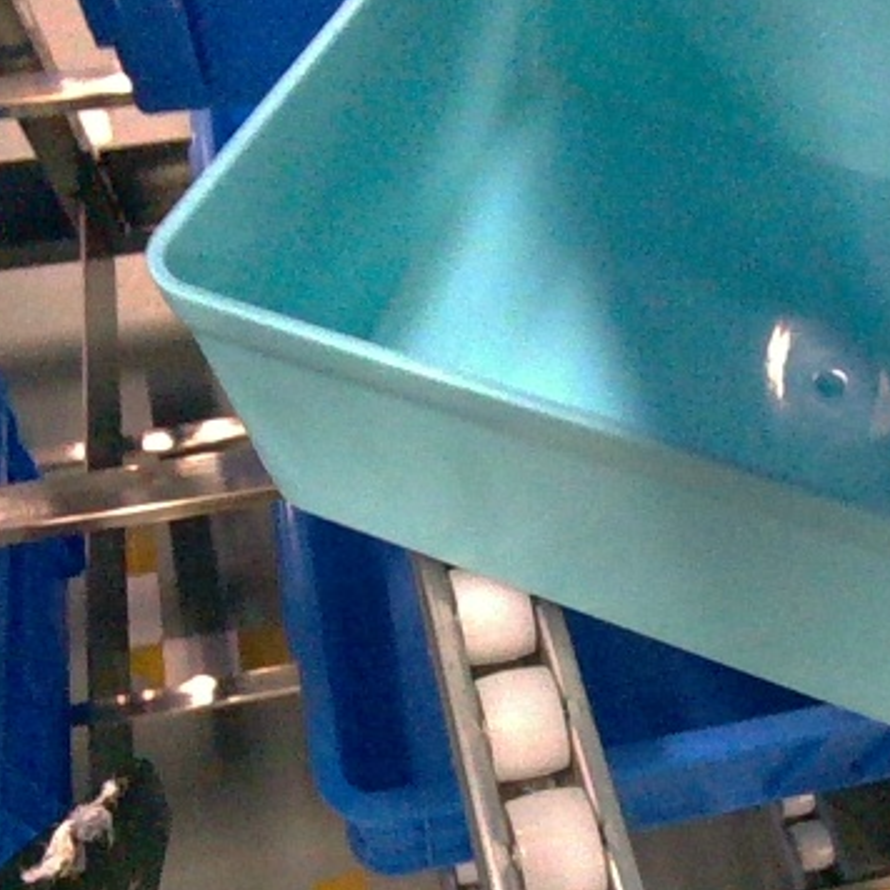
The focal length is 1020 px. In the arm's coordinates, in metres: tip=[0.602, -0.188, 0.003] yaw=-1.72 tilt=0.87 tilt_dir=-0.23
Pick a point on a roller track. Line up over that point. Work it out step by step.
Roller track: at (546, 868)
Spot straight below the gripper: (497, 857)
Error right in the picture ≈ 0.013 m
Error up in the picture ≈ -0.003 m
Picture right, in the arm's axes = (cos(yaw), sin(yaw)) = (cos(-1.72), sin(-1.72)) = (-0.149, -0.989)
Picture up, in the arm's axes = (-sin(yaw), cos(yaw)) = (0.989, -0.149)
Move = error right * picture right + error up * picture up = 0.013 * (-0.149, -0.989) + (-0.003) * (0.989, -0.149) = (-0.005, -0.012) m
Goal = tip + move = (0.602, -0.188) + (-0.005, -0.012) = (0.597, -0.200) m
Distance to move = sqrt((-0.005)^2 + (-0.012)^2) = 0.013 m
Lined up before moving (within 0.02 m)? 0.013 < 0.02, so yes
